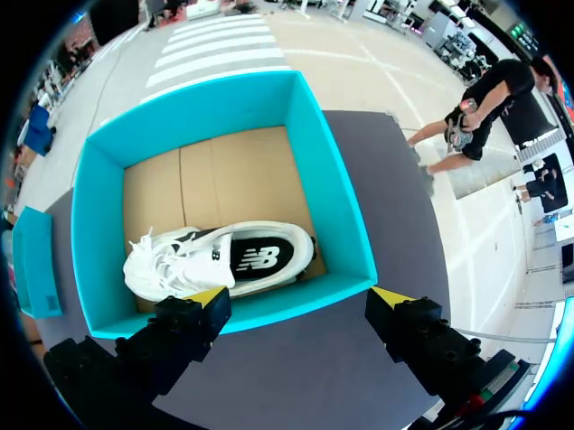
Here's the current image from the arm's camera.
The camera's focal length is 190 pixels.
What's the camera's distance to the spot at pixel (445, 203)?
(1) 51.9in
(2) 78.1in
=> 1
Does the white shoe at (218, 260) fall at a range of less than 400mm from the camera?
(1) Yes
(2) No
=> 1
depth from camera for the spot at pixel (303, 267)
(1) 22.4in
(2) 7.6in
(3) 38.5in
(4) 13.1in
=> 2
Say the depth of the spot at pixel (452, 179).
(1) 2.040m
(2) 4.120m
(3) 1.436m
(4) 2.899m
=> 3
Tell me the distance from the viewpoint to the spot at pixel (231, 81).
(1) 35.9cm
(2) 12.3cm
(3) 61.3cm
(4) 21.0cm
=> 4
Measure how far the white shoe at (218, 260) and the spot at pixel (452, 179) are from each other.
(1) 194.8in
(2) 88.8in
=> 2
